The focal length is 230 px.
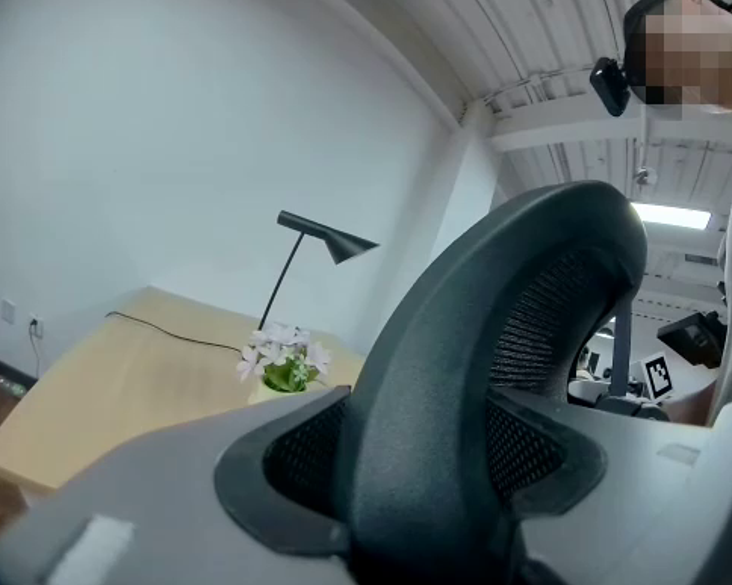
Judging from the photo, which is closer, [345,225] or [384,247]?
[345,225]

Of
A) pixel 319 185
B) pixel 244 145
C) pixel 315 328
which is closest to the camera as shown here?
pixel 244 145

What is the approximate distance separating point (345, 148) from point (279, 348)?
1178 millimetres

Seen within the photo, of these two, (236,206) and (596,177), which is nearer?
(236,206)

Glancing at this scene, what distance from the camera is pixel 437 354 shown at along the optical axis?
0.224ft

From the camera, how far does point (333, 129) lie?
1098 mm

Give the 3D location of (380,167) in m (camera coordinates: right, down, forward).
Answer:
(0.069, -0.782, 1.309)

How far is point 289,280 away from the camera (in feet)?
3.900

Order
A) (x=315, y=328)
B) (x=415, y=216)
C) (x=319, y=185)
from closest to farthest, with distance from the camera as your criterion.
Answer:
(x=319, y=185), (x=315, y=328), (x=415, y=216)

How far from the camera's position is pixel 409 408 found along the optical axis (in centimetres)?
6.6

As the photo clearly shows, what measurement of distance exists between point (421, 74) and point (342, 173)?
3.114 feet

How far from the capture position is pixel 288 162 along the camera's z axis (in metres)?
1.038

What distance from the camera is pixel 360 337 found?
1499mm

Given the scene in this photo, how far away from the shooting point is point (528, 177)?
6.730 ft

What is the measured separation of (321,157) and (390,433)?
131.7cm

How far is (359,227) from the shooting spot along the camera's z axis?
133.5 cm

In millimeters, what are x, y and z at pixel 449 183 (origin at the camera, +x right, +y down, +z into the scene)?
(567, -767, 1417)

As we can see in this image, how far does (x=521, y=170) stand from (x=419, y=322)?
115.69 inches

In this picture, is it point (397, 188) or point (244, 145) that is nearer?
point (244, 145)

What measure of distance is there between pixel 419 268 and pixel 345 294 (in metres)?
0.493

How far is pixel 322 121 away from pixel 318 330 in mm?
1157

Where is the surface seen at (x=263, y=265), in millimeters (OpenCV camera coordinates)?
(-504, -130, 1104)

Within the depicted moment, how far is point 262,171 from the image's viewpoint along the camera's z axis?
38.86 inches
